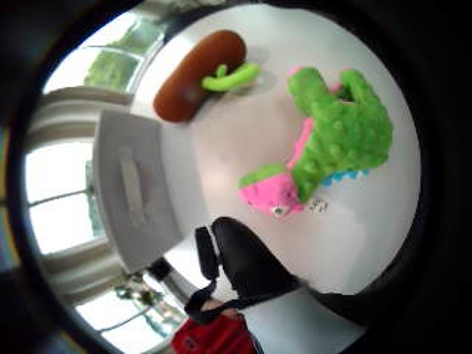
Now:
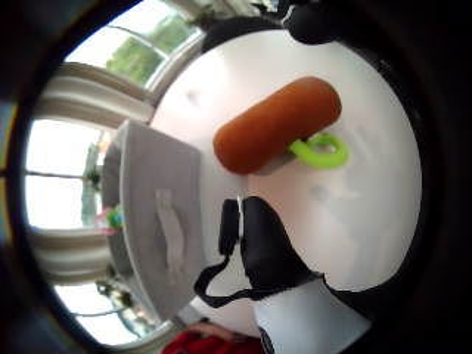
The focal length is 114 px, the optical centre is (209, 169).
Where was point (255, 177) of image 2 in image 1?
[196, 124]
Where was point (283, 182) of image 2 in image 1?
[216, 117]
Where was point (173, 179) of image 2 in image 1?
[134, 140]
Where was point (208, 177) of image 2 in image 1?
[166, 137]
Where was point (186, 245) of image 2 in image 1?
[151, 195]
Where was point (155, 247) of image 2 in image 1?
[119, 190]
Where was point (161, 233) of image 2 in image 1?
[124, 179]
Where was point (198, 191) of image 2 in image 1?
[159, 150]
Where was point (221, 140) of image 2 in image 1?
[158, 99]
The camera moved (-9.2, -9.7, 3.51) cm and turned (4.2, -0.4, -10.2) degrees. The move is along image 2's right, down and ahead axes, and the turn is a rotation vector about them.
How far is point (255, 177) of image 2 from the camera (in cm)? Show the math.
In image 1: (196, 124)
Lens distortion: small
With the camera's turn undone = (196, 124) rotated by (-4.2, 0.4, 10.2) degrees = (204, 132)
Shift in x = 204 − 255 = -51 px
Pixels from centre = 204 − 209 = -5 px
Depth = (focal length × move right − pixels from centre × move ahead) ÷ shift = (114 × (-9.2) − (-5) × 3.51) ÷ (-51) = (-1048.8 − (-17.55)) ÷ (-51) = -1031.25 ÷ (-51) = 20.2 cm
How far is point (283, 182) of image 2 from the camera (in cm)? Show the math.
In image 1: (216, 117)
Lens distortion: too large to triangulate
Depth ≈ 16.6 cm
